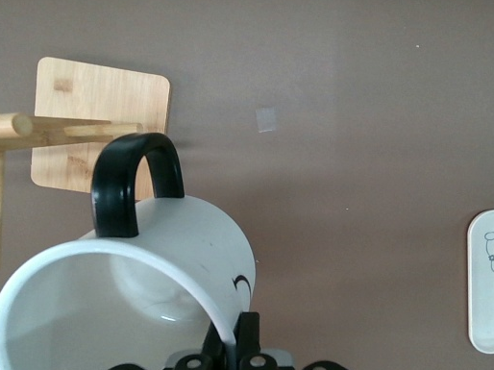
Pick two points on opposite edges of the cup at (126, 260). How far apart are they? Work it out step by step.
Physical span ≈ 10.4 cm
Edges: (1, 292), (242, 232)
Span in the image = √((242 - 1)² + (292 - 232)²) = 248 px
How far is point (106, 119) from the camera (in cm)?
46.8
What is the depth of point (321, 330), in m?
0.54
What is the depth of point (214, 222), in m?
0.18
